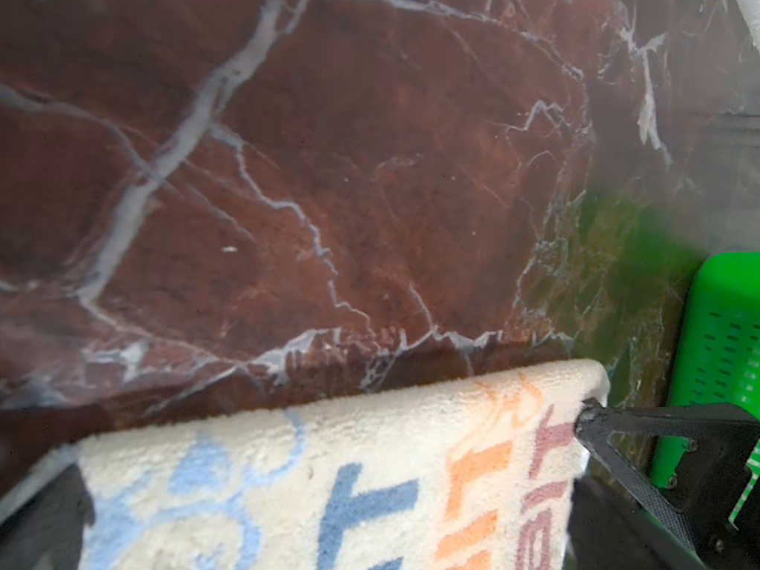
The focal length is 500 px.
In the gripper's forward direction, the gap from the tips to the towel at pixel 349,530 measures 3.3cm.
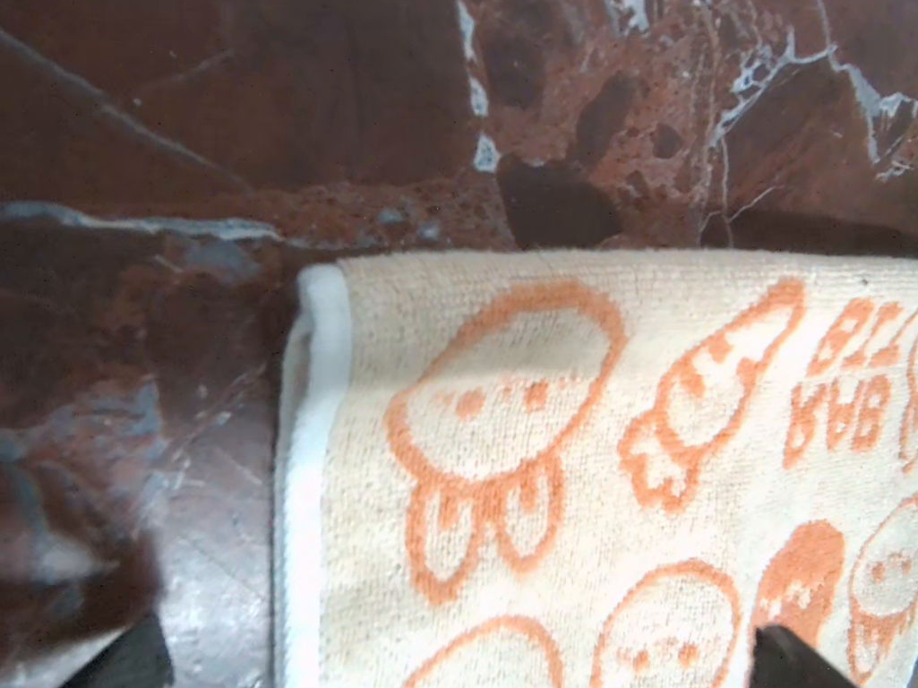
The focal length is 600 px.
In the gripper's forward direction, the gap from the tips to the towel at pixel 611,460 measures 4.9cm.
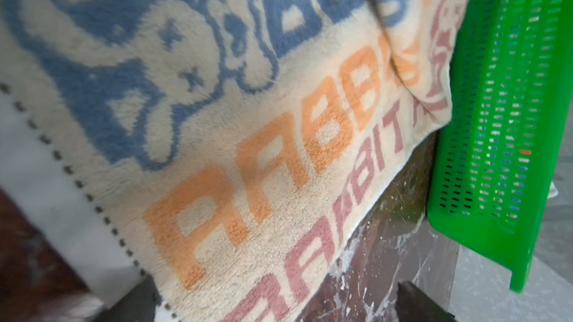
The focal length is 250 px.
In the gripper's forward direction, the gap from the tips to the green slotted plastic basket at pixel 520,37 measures 19.2cm.
